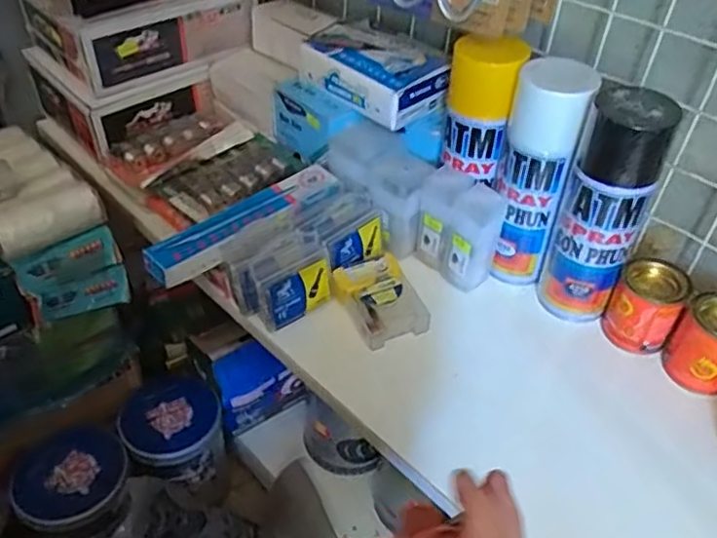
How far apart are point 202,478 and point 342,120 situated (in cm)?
44.3

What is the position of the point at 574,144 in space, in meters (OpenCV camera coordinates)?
(0.173, -0.100, 0.504)

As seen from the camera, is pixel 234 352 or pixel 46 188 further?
pixel 234 352

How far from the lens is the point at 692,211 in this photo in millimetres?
555

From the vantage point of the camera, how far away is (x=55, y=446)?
70.3 cm

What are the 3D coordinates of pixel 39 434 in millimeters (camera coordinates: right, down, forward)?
(-353, 183, 697)

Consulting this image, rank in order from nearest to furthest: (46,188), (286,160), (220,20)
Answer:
1. (46,188)
2. (286,160)
3. (220,20)

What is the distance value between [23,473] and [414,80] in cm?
57.8

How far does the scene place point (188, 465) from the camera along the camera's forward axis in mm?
717

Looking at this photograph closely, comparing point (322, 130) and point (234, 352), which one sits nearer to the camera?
point (322, 130)

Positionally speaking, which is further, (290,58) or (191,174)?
(290,58)

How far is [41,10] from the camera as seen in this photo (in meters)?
0.693

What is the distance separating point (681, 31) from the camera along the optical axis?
0.498m

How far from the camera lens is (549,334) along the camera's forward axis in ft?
2.004

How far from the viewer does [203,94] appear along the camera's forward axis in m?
0.745

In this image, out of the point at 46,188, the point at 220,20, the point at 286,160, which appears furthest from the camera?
the point at 220,20

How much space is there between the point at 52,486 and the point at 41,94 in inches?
18.20

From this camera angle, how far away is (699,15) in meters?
0.488

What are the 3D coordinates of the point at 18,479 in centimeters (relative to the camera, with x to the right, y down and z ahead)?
(-36.0, 22.3, 66.7)

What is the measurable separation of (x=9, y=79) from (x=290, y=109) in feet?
1.156

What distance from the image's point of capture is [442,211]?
57.8 cm

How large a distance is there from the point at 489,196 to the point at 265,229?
203 mm

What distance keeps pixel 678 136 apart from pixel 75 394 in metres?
0.642
